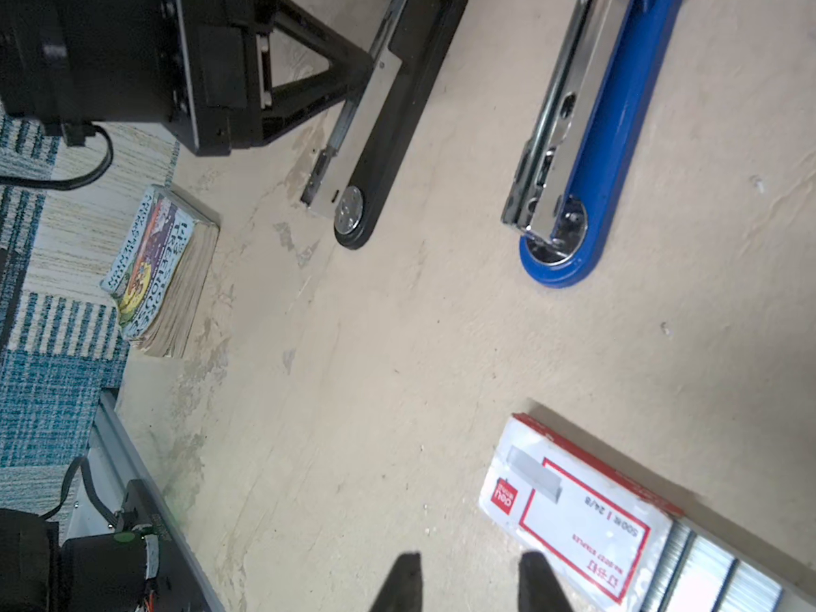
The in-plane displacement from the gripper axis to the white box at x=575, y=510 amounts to 3.9 cm to the right and 4.2 cm down.
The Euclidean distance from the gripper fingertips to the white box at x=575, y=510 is 8.0 cm.
